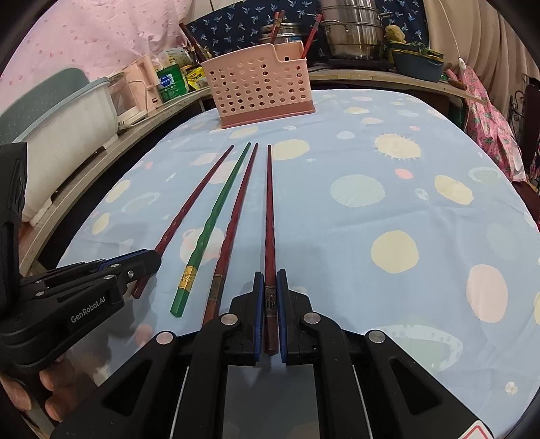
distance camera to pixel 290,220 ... 0.164 m
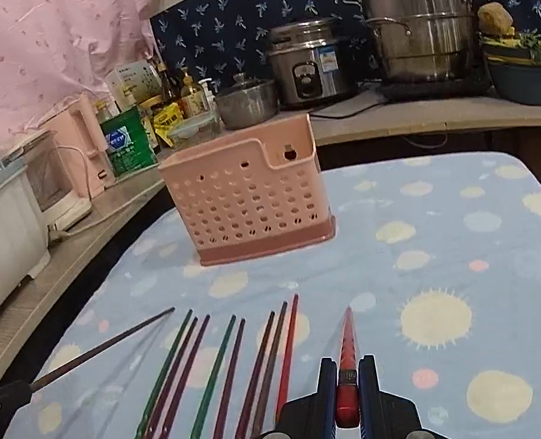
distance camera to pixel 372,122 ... 0.747 m
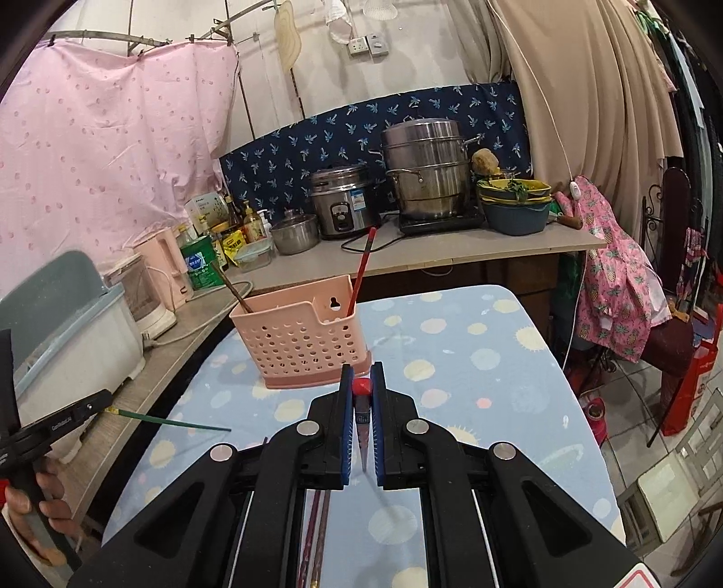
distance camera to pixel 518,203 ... 0.640 m
